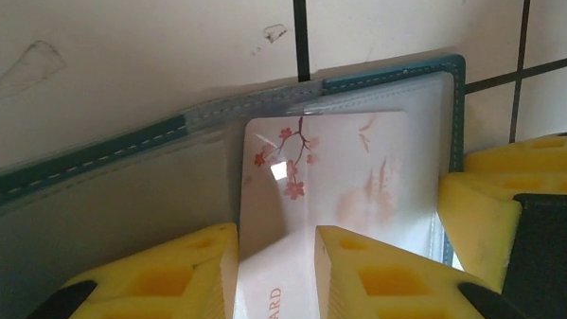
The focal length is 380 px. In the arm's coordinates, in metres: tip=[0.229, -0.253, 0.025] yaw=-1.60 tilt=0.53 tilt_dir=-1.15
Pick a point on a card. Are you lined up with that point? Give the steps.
Card: pixel (339, 180)
Where the gripper would land: (254, 218)
Error right in the image ≈ 0.029 m
Error up in the image ≈ 0.006 m
Image right, in the arm's axes = (cos(yaw), sin(yaw)) = (cos(-1.60), sin(-1.60)) = (-0.029, -1.000)
Image up, in the arm's axes = (-sin(yaw), cos(yaw)) = (1.000, -0.029)
Move = error right × image right + error up × image up = 0.029 × (-0.029, -1.000) + 0.006 × (1.000, -0.029) = (0.005, -0.029) m
Target = tip + move = (0.229, -0.253) + (0.005, -0.029) = (0.234, -0.282) m
Length of the move = √(0.005² + (-0.029)²) = 0.029 m
Lined up (within 0.02 m)? 0.029 ≥ 0.02, so no
